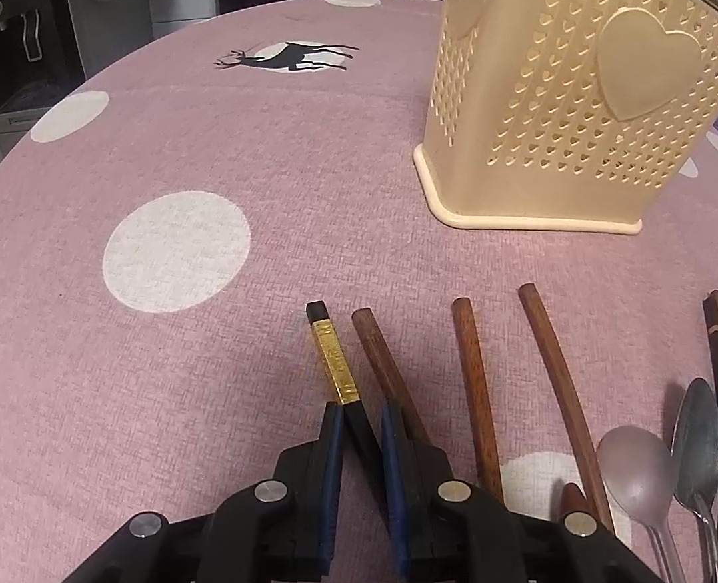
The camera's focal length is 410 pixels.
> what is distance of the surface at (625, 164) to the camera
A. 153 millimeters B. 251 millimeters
A
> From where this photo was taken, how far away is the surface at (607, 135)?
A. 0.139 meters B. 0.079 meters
A
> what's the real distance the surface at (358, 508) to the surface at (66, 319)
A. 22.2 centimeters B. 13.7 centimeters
B
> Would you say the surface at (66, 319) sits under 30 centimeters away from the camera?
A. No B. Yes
B
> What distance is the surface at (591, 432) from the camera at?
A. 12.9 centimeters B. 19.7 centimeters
A
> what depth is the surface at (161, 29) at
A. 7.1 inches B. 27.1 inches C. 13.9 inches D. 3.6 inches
B
